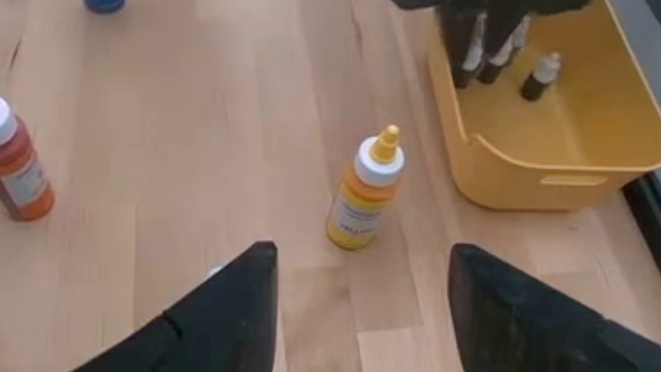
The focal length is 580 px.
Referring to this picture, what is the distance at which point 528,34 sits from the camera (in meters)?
0.525

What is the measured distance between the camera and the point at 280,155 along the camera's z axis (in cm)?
44.1

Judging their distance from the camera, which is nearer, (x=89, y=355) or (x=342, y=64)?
(x=89, y=355)

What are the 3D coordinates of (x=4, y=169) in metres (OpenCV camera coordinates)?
(-0.190, -0.009, 0.327)

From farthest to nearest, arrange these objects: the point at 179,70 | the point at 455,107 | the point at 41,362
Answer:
the point at 179,70 > the point at 455,107 > the point at 41,362

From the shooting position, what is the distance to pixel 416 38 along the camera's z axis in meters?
0.534

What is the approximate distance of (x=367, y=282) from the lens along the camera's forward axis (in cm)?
39.8

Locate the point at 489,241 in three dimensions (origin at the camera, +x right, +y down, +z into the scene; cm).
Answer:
(11.7, 4.1, 43.2)

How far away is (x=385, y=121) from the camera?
475 mm

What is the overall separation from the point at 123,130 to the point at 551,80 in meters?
0.351

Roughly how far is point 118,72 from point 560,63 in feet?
1.247

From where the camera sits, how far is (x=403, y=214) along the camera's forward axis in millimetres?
432

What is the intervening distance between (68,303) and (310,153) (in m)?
0.200

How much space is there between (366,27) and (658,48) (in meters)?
1.766

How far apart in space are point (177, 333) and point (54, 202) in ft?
1.183

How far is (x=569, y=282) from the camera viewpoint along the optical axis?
42.5 centimetres

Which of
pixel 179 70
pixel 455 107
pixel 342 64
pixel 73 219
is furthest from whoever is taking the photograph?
pixel 342 64

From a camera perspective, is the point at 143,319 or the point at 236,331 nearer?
the point at 236,331

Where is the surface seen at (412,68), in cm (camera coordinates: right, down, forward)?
(7.2, -10.4, 51.2)

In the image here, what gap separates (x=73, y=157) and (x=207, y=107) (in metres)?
0.106

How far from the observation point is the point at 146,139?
16.83 inches

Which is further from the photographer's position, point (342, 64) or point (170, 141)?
point (342, 64)

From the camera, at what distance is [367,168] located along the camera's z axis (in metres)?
0.334
